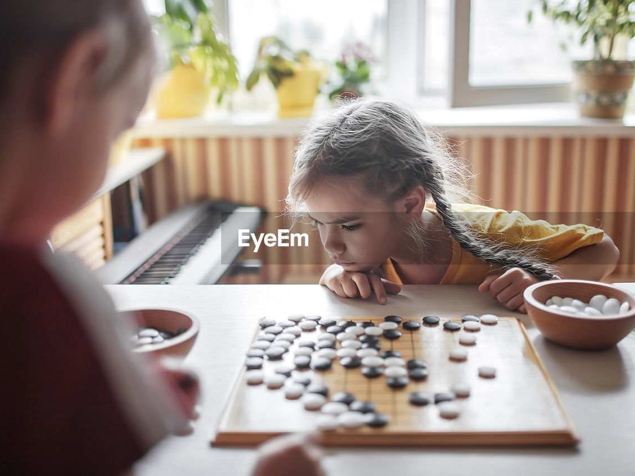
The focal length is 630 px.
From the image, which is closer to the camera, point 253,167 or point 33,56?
point 33,56

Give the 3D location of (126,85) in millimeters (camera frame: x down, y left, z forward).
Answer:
(-118, 148, 493)

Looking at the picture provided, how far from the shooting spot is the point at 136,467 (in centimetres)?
59

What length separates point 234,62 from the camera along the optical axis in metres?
2.43

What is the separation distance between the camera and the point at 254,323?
945 millimetres

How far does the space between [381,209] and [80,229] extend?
106 cm

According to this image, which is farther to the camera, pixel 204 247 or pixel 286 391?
pixel 204 247

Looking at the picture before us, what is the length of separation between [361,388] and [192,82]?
80.0 inches

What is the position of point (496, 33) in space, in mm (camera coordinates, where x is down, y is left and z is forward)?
(-768, -670, 2356)

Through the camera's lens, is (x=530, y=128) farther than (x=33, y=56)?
Yes

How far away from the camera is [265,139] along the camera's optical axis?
2.47 m

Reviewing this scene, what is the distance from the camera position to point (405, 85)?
2681 mm

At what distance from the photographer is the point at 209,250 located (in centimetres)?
198

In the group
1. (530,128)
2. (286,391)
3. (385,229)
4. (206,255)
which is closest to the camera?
(286,391)

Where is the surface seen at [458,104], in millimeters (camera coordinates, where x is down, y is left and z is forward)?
(-514, -542, 2415)

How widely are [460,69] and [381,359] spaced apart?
184cm

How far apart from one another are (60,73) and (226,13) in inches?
93.3

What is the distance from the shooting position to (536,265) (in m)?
1.12

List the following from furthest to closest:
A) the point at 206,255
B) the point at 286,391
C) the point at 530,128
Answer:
the point at 530,128 > the point at 206,255 > the point at 286,391

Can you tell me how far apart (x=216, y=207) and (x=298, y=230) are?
1.12 ft

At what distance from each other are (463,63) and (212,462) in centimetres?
207

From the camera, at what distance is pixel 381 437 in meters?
0.62

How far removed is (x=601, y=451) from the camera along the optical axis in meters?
0.60
